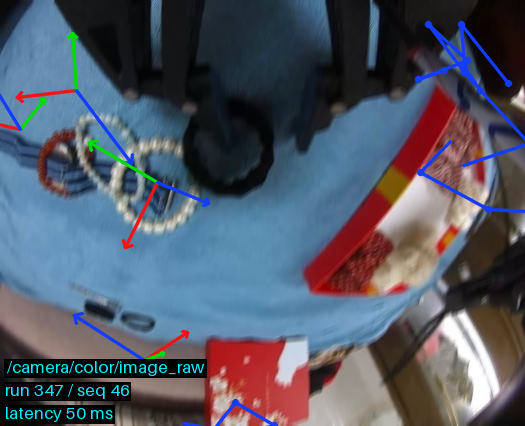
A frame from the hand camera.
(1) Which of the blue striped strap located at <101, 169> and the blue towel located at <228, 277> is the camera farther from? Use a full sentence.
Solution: Depth comparison of the blue striped strap located at <101, 169> and the blue towel located at <228, 277>: the farther is the blue towel.
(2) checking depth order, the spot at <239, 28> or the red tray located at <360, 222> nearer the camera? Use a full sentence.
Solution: Between the spot at <239, 28> and the red tray located at <360, 222>, the one closer to the camera is the spot at <239, 28>.
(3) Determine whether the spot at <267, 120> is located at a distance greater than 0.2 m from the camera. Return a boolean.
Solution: False
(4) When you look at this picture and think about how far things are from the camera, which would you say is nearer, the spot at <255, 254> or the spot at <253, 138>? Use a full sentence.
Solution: Of the spot at <255, 254> and the spot at <253, 138>, the shallower in depth is the spot at <253, 138>.
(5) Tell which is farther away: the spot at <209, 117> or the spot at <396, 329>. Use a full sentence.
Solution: Comparing the spot at <209, 117> with the spot at <396, 329>, the object at greater depth is the spot at <396, 329>.
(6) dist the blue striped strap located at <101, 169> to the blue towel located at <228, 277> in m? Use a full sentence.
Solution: Taking depth into account, the blue striped strap located at <101, 169> and the blue towel located at <228, 277> are 0.150 m apart.
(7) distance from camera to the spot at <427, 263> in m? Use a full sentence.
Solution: Measured from the camera, the spot at <427, 263> is 0.220 m away.
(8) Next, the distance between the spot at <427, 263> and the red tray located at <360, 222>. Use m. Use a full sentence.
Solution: Going straight from the spot at <427, 263> to the red tray located at <360, 222> covers 0.182 m.
